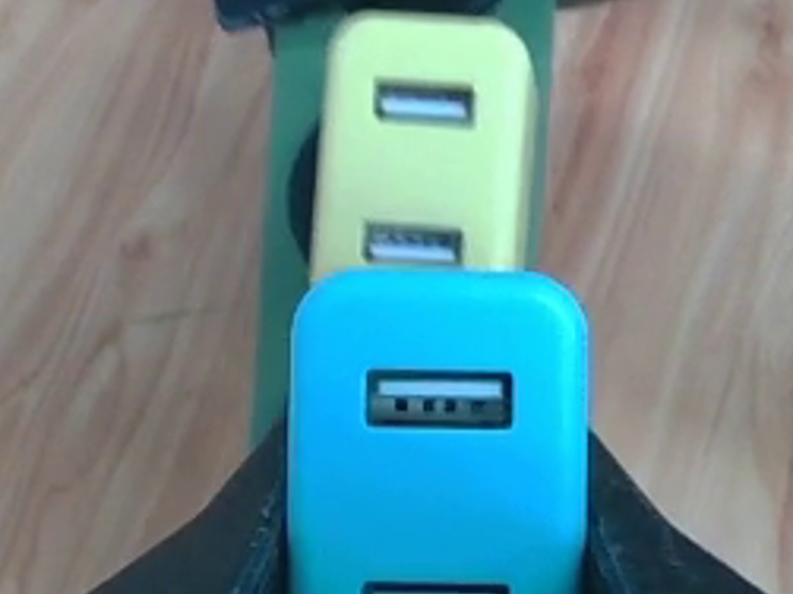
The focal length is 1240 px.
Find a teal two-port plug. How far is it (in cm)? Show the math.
Location: (440, 383)
Opposite edges: (290, 499), (587, 505)
Apparent span = sqrt((587 - 290)^2 + (505 - 499)^2) = 297 px
Real span: about 2.5 cm
Depth = focal length * real span / apparent span = 1240 * 2.5 / 297 = 10.4 cm
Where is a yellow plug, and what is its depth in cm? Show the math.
Location: (428, 134)
Opposite edges: (321, 144), (532, 156)
Apparent span = sqrt((532 - 321)^2 + (156 - 144)^2) = 211 px
Real span: about 2.6 cm
Depth = focal length * real span / apparent span = 1240 * 2.6 / 211 = 15.3 cm
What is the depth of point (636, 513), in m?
0.116
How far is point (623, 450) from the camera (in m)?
0.353
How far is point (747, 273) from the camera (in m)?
0.386
